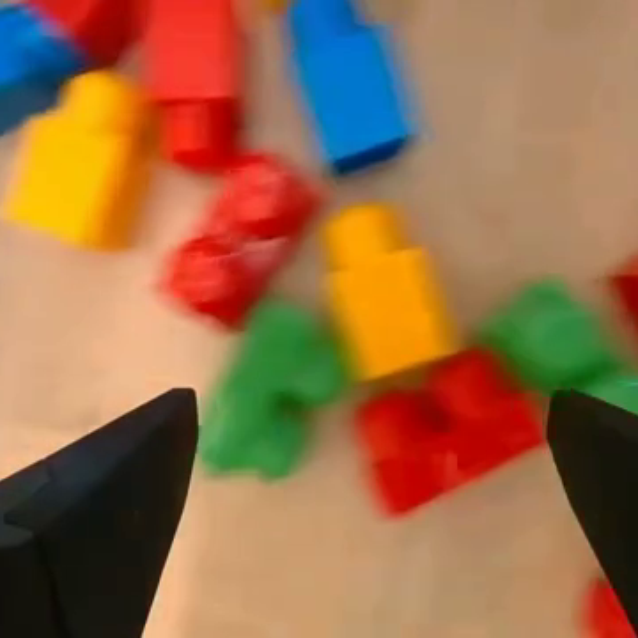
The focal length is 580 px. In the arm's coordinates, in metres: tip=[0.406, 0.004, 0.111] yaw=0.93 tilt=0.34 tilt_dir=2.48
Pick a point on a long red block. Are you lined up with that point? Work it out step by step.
Long red block: pixel (443, 433)
Where the gripper would land: (349, 379)
Offset right in the image ≈ 0.032 m
Offset up in the image ≈ -0.017 m
Image right, in the arm's axes = (cos(yaw), sin(yaw)) = (cos(0.93), sin(0.93)) = (0.598, 0.802)
Image up, in the arm's axes = (-sin(yaw), cos(yaw)) = (-0.802, 0.598)
Move = offset right · image right + offset up · image up = 0.032 · (0.598, 0.802) + (-0.017) · (-0.802, 0.598) = (0.033, 0.015) m
Goal = tip + move = (0.406, 0.004) + (0.033, 0.015) = (0.439, 0.019) m
Distance to move = √(0.033² + 0.015²) = 0.036 m
Lined up (within 0.02 m)? 0.036 ≥ 0.02, so no
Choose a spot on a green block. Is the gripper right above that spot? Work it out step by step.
Green block: pixel (286, 378)
Where the gripper would land: (349, 379)
Offset right in the image ≈ -0.021 m
Offset up in the image ≈ 0.002 m
Image right, in the arm's axes = (cos(yaw), sin(yaw)) = (cos(0.93), sin(0.93)) = (0.598, 0.802)
Image up, in the arm's axes = (-sin(yaw), cos(yaw)) = (-0.802, 0.598)
Move = offset right · image right + offset up · image up = -0.021 · (0.598, 0.802) + 0.002 · (-0.802, 0.598) = (-0.014, -0.016) m
Goal = tip + move = (0.406, 0.004) + (-0.014, -0.016) = (0.392, -0.012) m
Distance to move = √((-0.014)² + (-0.016)²) = 0.021 m
Lined up (within 0.02 m)? 0.021 ≥ 0.02, so no
